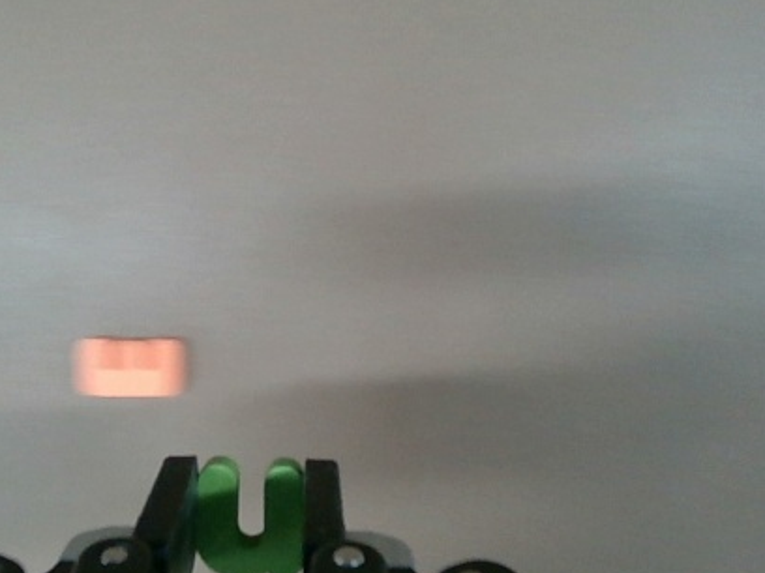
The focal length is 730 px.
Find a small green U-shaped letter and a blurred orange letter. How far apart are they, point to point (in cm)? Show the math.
Small green U-shaped letter: pixel (248, 557), depth ≈ 14.4 cm
Blurred orange letter: pixel (134, 366), depth ≈ 25.3 cm
Offset across the image ≈ 5.1 cm
Depth offset = 25.3 - 14.4 = 10.9 cm
Distance = √(offset across the image² + depth offset²) = √(5.1² + 10.9²) = 12.0 cm
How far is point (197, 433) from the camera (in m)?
0.257
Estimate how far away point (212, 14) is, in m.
0.256
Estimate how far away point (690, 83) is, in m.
0.251
